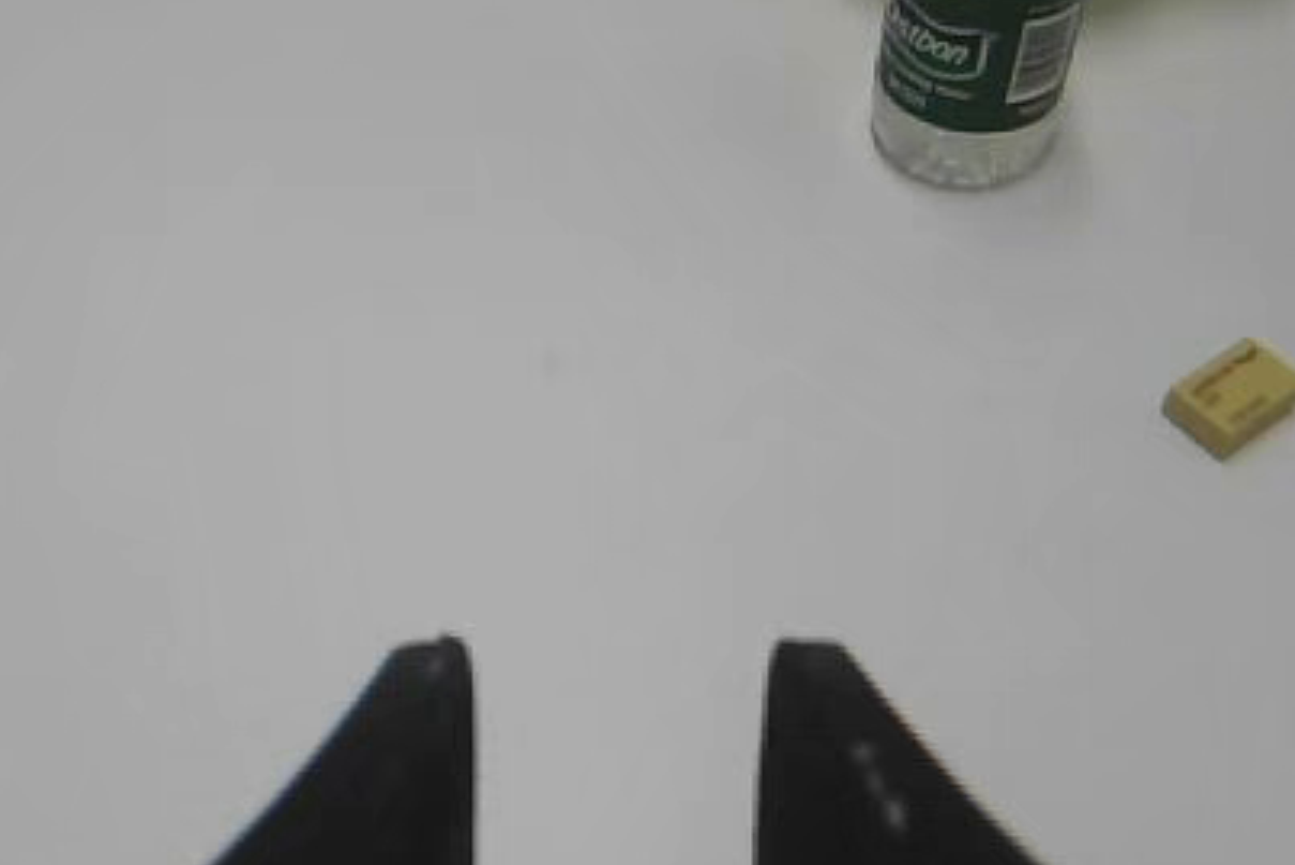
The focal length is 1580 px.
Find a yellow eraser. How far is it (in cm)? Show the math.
Location: (1245, 390)
Edge pixels: (1185, 431), (1282, 363)
Apparent size = √((1282 - 1185)² + (431 - 363)²) = 118 px
Actual size ≈ 3.4 cm
Distance from the camera = focal length · actual size / apparent size = 1580 · 3.4 / 118 = 45.5 cm
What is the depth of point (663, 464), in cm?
43.1
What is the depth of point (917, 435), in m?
0.436
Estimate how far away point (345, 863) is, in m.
0.086
